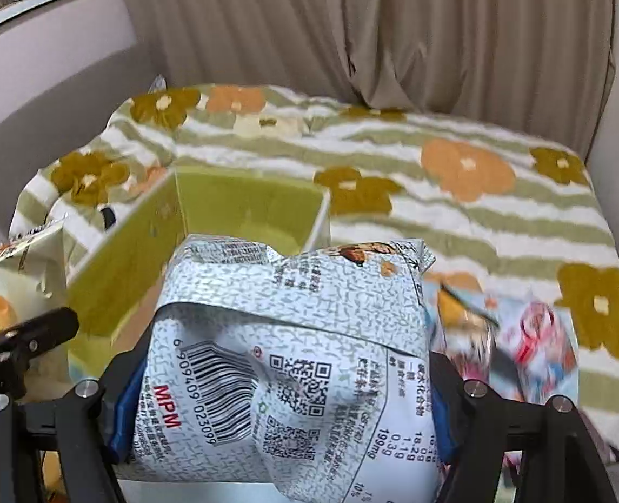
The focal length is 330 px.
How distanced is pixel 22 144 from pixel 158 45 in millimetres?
820

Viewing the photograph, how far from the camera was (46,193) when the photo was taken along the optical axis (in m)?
0.784

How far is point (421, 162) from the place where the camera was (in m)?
0.894

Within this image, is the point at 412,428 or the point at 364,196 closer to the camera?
the point at 412,428

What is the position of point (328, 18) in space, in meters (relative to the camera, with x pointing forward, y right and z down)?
(1.043, 0.094, -0.884)

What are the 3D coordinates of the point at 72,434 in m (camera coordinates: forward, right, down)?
(0.051, -0.051, 0.042)

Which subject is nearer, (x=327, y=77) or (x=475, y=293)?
(x=475, y=293)

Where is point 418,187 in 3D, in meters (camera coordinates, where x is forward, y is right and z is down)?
(0.840, 0.291, -0.165)

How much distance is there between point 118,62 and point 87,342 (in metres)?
1.411

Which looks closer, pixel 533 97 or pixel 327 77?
pixel 533 97

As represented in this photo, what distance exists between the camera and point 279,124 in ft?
3.544

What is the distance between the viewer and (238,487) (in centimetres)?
27.3

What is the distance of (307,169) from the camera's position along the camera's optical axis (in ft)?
3.125

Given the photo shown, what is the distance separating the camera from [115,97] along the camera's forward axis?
1.176 meters

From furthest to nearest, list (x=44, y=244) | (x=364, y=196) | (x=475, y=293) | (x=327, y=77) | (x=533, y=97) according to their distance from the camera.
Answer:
1. (x=327, y=77)
2. (x=533, y=97)
3. (x=364, y=196)
4. (x=475, y=293)
5. (x=44, y=244)

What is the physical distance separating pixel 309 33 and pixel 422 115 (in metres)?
0.569

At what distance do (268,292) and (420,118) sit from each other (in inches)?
46.93

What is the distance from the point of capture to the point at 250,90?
1.250 metres

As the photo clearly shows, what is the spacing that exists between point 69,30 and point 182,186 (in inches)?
49.66

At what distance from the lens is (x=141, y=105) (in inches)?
43.72

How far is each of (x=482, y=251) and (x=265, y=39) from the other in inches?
47.26

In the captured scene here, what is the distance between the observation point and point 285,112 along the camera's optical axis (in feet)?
3.899

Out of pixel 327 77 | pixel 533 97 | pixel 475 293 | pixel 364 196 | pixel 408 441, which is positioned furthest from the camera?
pixel 327 77
